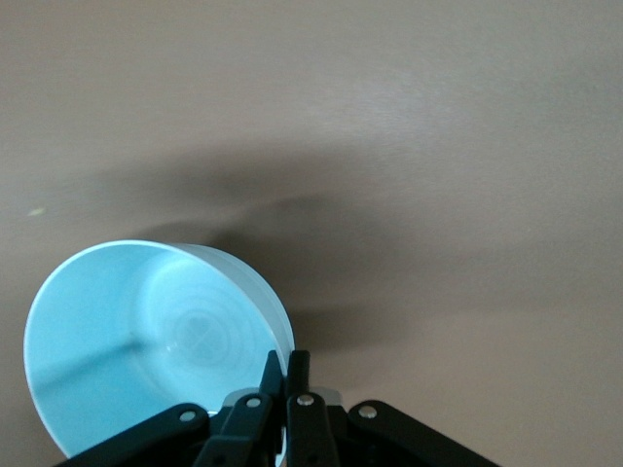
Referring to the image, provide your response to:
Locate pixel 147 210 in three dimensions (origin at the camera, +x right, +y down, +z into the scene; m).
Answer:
(-0.092, -0.013, 0.206)

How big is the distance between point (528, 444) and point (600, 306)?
9.4 cm

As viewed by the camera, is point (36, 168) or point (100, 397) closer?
point (100, 397)

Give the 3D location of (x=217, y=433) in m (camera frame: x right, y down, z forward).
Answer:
(-0.028, 0.058, 0.110)

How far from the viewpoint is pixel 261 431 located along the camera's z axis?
10.3 cm

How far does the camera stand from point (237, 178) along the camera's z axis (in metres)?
0.201

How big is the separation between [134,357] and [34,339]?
5.0cm

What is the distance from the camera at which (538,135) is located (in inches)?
7.55

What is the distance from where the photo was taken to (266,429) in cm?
10.7

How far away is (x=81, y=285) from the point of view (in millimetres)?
155

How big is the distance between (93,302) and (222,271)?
69 mm

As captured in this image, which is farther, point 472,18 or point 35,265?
point 35,265

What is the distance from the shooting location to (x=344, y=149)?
0.196 metres

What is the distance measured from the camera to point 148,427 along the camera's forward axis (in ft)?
0.342

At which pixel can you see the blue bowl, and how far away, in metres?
[147, 341], 0.189 metres

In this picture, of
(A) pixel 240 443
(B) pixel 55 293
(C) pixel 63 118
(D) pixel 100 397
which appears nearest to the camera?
(A) pixel 240 443

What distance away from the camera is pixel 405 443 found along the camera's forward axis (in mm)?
95

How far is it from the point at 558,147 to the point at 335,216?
0.120m
